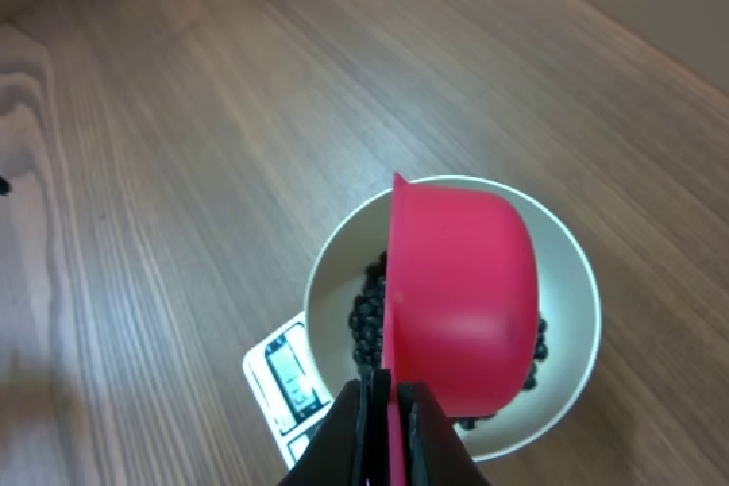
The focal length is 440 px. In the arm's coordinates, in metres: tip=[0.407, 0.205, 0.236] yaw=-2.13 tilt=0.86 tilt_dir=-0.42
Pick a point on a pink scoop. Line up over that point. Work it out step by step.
Pink scoop: at (461, 308)
Going straight down, the gripper lands at: (387, 402)
Error right in the image ≈ 0.017 m
Error up in the image ≈ 0.029 m
Image right, in the arm's axes = (cos(yaw), sin(yaw)) = (cos(-2.13), sin(-2.13)) = (-0.531, -0.848)
Image up, in the arm's axes = (-sin(yaw), cos(yaw)) = (0.848, -0.531)
Move = error right × image right + error up × image up = 0.017 × (-0.531, -0.848) + 0.029 × (0.848, -0.531) = (0.016, -0.030) m
Goal = tip + move = (0.407, 0.205) + (0.016, -0.030) = (0.423, 0.175) m
Length of the move = √(0.016² + (-0.030)²) = 0.034 m
Lined up before the move (within 0.02 m)? 0.034 ≥ 0.02, so no
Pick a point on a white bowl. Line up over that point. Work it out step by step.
White bowl: at (502, 434)
Going straight down, the gripper lands at: (387, 402)
Error right in the image ≈ 0.037 m
Error up in the image ≈ -0.004 m
Image right, in the arm's axes = (cos(yaw), sin(yaw)) = (cos(-2.13), sin(-2.13)) = (-0.531, -0.848)
Image up, in the arm's axes = (-sin(yaw), cos(yaw)) = (0.848, -0.531)
Move = error right × image right + error up × image up = 0.037 × (-0.531, -0.848) + (-0.004) × (0.848, -0.531) = (-0.023, -0.029) m
Goal = tip + move = (0.407, 0.205) + (-0.023, -0.029) = (0.384, 0.176) m
Length of the move = √((-0.023)² + (-0.029)²) = 0.037 m
Lined up before the move (within 0.02 m)? 0.037 ≥ 0.02, so no
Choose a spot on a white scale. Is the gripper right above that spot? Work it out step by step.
White scale: at (294, 402)
Going straight down, the gripper lands at: (387, 402)
Error right in the image ≈ -0.109 m
Error up in the image ≈ 0.017 m
Image right, in the arm's axes = (cos(yaw), sin(yaw)) = (cos(-2.13), sin(-2.13)) = (-0.531, -0.848)
Image up, in the arm's axes = (-sin(yaw), cos(yaw)) = (0.848, -0.531)
Move = error right × image right + error up × image up = -0.109 × (-0.531, -0.848) + 0.017 × (0.848, -0.531) = (0.072, 0.083) m
Goal = tip + move = (0.407, 0.205) + (0.072, 0.083) = (0.479, 0.288) m
Length of the move = √(0.072² + 0.083²) = 0.110 m
Lined up (within 0.02 m)? 0.110 ≥ 0.02, so no
